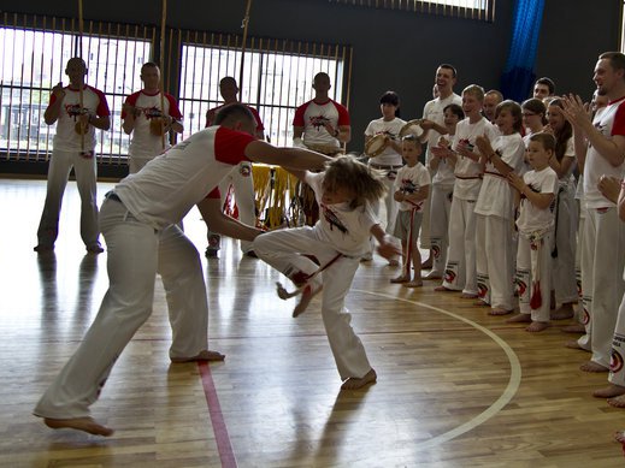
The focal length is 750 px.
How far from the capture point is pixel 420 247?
8.25m

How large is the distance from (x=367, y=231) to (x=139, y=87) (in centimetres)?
1183

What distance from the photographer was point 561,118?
5.66 meters

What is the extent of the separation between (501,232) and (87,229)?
4099mm

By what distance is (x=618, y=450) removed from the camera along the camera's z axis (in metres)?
3.16

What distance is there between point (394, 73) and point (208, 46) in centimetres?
377

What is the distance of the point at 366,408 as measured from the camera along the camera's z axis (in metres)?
3.59

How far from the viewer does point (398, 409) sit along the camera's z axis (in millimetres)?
3576

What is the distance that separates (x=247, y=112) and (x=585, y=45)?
13.5 meters

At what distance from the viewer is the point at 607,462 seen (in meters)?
3.03

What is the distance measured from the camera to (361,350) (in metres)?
3.95

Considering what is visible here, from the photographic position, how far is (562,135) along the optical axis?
576 centimetres

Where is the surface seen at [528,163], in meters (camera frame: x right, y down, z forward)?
(1.69, -0.56, 5.80)

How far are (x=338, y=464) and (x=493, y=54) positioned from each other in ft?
46.2

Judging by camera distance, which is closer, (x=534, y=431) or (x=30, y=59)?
(x=534, y=431)

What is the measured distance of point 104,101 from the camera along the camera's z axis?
766 cm

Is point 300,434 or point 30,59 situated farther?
point 30,59

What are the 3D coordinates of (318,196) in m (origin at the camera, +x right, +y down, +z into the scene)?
(0.03, -0.19, 3.88)

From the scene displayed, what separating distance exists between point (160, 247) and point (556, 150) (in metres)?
3.32

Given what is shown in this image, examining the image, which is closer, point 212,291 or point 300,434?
point 300,434

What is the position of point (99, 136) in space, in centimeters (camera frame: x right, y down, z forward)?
(-427, -196, 1518)

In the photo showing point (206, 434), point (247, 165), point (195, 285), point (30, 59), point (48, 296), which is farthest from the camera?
point (30, 59)

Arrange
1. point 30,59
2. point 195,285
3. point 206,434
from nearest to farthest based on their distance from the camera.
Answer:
point 206,434, point 195,285, point 30,59
